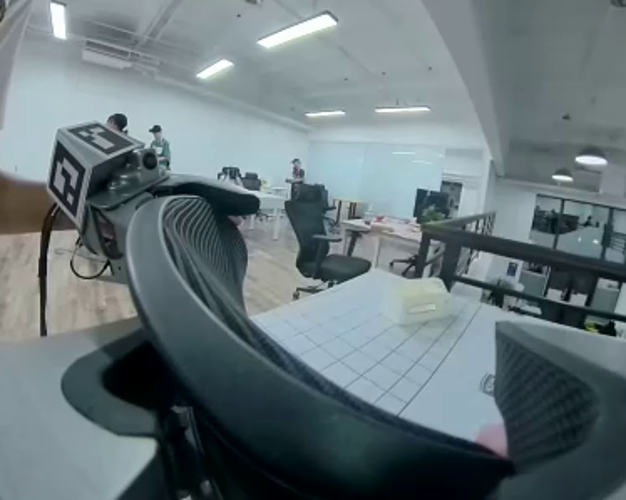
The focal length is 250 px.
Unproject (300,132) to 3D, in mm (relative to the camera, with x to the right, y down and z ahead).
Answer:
(-391, -3201, 6493)

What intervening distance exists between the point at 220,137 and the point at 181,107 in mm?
1107

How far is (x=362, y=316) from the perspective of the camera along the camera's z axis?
0.786 meters

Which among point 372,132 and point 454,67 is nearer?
point 454,67

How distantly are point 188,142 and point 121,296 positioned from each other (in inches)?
169.76

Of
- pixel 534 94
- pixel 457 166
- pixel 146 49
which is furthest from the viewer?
pixel 457 166

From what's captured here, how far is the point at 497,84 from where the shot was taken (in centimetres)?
299.5

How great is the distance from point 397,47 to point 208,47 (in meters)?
3.731

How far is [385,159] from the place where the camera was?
525.0cm

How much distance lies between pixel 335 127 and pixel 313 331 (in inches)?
227.75

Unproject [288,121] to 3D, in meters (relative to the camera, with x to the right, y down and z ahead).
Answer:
(-0.663, -3.206, 5.838)

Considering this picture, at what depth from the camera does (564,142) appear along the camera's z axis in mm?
3962

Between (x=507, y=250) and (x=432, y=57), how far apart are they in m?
4.089

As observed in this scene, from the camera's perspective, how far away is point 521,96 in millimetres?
3071

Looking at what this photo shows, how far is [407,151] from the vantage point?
5051mm

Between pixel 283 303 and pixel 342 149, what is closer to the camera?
pixel 283 303

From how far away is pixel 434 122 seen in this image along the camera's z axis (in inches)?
186.43

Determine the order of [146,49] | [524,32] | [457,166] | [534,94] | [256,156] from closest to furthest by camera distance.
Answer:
[524,32]
[534,94]
[146,49]
[457,166]
[256,156]

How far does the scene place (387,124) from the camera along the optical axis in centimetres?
510.5

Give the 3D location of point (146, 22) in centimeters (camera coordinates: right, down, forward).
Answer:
(-292.2, -357.7, 279.9)

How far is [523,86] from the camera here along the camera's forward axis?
2.766 meters

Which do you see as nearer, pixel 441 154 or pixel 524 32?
pixel 524 32

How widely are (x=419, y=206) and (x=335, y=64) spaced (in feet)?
10.960
